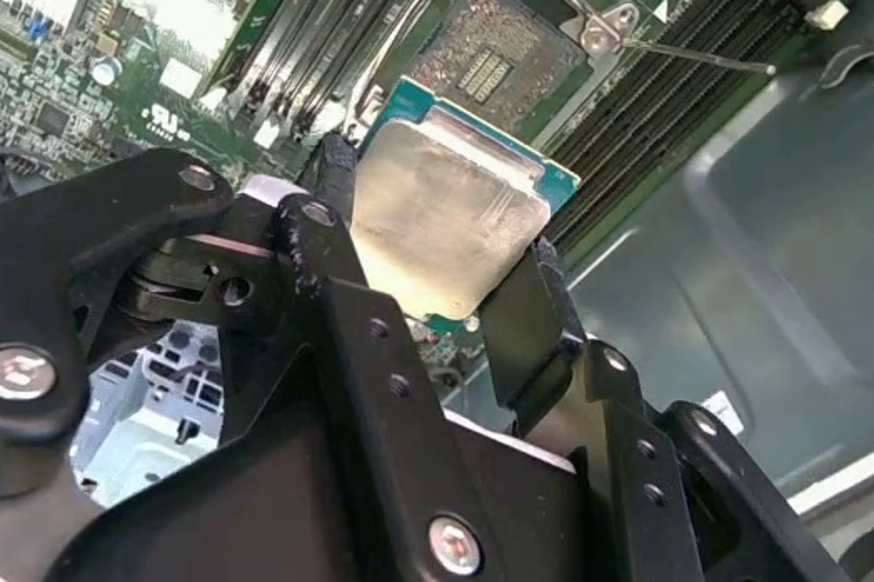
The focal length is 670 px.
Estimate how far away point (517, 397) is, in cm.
13.0
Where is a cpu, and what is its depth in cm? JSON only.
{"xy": [449, 214], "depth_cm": 14.2}
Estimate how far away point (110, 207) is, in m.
0.088
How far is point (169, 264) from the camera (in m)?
0.099
